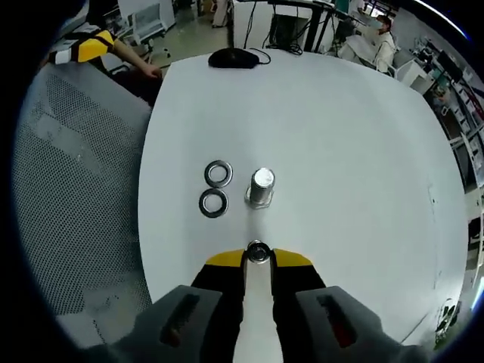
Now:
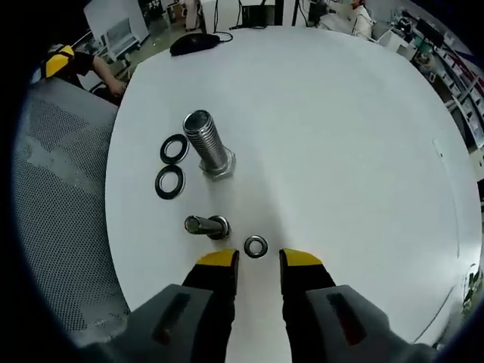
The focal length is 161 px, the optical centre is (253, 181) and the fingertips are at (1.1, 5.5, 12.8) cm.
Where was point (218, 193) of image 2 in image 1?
[255, 219]
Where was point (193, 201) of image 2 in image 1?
[233, 223]
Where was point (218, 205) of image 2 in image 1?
[254, 229]
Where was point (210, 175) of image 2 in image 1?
[251, 204]
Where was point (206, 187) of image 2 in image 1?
[246, 213]
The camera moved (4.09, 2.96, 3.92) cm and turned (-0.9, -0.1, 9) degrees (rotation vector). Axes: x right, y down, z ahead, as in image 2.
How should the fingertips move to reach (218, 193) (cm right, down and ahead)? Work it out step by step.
Match in image 1: (255, 219)
Lens distortion: small
Without the rotation = (255, 219) rotated by (0.9, 0.1, -9) degrees = (261, 216)
Shift in x = 261 - 218 = 43 px
Pixels from centre = 261 - 253 = 8 px
Depth = (focal length · move right - pixels from centre · move ahead) / shift = (161 · 4.09 - 8 · 3.92) / 43 = (658.49 - 31.36) / 43 = 627.13 / 43 = 14.6 cm
Right of the camera = (x - centre x) · depth / focal length = (218 - 253) · 14.6 / 161 = -3.2 cm
Down from the camera = (y - centre y) · depth / focal length = (193 - 181) · 14.6 / 161 = 1.1 cm
Offset = (right, down, depth) - fingertips = (-3.2, 1.1, 14.6) - (1.1, 5.5, 12.8) = (-4.3, -4.4, 1.8) cm
Would the fingertips close on that exact spot? no
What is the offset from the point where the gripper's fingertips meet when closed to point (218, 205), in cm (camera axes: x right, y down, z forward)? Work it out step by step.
Match in image 1: (254, 229)
Lens distortion: small
Without the rotation = (254, 229) rotated by (0.9, 0.1, -9) degrees = (262, 226)
Shift in x = 262 - 218 = 44 px
Pixels from centre = 262 - 253 = 9 px
Depth = (focal length · move right - pixels from centre · move ahead) / shift = (161 · 4.09 - 9 · 3.92) / 44 = (658.49 - 35.28) / 44 = 623.21 / 44 = 14.2 cm
Right of the camera = (x - centre x) · depth / focal length = (218 - 253) · 14.2 / 161 = -3.1 cm
Down from the camera = (y - centre y) · depth / focal length = (205 - 181) · 14.2 / 161 = 2.1 cm
Offset = (right, down, depth) - fingertips = (-3.1, 2.1, 14.2) - (1.1, 5.5, 12.8) = (-4.2, -3.4, 1.4) cm
Would the fingertips close on that exact spot? no
